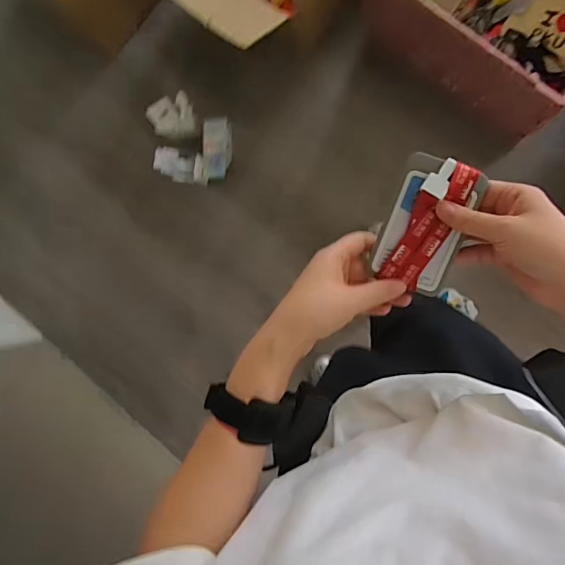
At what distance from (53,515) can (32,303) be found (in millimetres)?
1047

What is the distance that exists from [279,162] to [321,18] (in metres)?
0.394

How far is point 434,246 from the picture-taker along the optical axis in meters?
0.392

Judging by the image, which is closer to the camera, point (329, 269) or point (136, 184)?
point (329, 269)

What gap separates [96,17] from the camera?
1.322m

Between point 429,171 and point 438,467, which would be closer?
point 438,467

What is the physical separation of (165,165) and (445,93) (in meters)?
0.793

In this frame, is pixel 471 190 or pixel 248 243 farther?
pixel 248 243

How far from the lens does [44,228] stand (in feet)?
4.799

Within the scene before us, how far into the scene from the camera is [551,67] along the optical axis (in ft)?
3.664

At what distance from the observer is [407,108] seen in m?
1.302

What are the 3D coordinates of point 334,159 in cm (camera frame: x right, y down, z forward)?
(15.6, -37.3, 138.5)

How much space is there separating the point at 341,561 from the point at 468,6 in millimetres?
1459

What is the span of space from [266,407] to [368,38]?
1.196 meters

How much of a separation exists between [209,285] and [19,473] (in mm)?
1134

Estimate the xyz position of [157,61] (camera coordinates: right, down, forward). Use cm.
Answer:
(-37.4, -65.9, 136.3)

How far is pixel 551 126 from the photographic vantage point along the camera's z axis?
1.384 metres

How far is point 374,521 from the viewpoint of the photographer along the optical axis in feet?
0.853

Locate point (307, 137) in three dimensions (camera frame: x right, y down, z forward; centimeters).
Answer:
(7.5, -43.3, 136.7)

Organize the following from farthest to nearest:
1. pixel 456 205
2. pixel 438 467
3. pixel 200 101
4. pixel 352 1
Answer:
pixel 200 101, pixel 352 1, pixel 456 205, pixel 438 467

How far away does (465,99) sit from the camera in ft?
3.987

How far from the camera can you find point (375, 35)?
124.1 centimetres

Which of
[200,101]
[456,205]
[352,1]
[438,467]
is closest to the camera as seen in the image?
[438,467]
